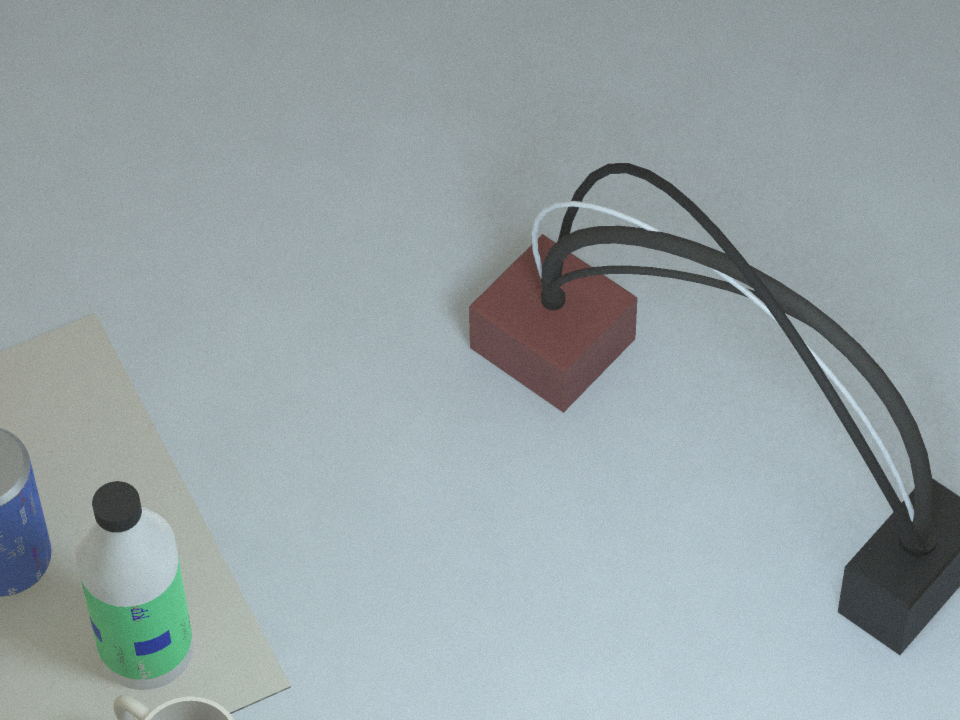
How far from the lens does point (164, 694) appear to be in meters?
2.201

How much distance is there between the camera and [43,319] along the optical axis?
237.3cm

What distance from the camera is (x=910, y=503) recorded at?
217.1 cm

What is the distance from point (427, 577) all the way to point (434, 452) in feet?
0.330

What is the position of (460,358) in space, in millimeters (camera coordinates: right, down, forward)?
(-14, -1, 2349)

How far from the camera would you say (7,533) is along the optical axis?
2.176 m

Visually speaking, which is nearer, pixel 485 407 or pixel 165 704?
pixel 165 704

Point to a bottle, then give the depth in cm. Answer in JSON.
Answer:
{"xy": [134, 590], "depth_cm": 209.2}

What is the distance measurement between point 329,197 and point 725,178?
293 mm

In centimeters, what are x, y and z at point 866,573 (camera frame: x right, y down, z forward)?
(25.5, 14.1, 217.2)

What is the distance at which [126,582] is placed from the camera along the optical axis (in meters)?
2.088

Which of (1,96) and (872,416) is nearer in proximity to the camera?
(872,416)

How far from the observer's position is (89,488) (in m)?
2.291

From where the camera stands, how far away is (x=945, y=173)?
7.984 ft

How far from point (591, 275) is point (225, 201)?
1.102ft

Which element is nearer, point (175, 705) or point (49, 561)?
point (175, 705)

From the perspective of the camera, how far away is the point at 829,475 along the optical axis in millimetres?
2291

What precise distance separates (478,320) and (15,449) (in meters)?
0.349
